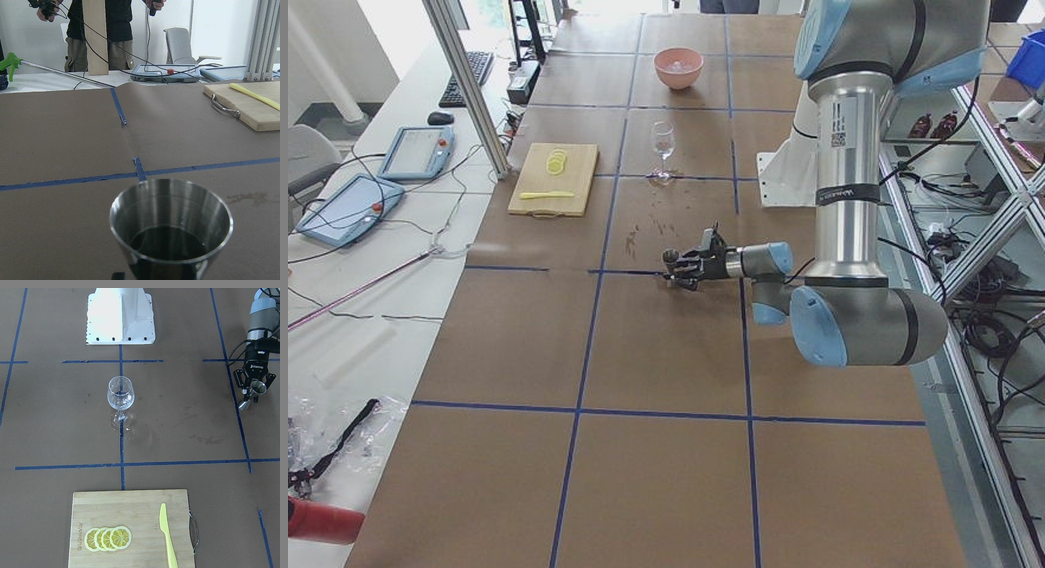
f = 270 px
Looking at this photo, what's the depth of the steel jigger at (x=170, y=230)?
~16.5 centimetres

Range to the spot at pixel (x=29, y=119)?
~50.5 centimetres

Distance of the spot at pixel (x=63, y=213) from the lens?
~27.9 centimetres

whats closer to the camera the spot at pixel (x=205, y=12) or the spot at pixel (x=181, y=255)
The spot at pixel (x=181, y=255)

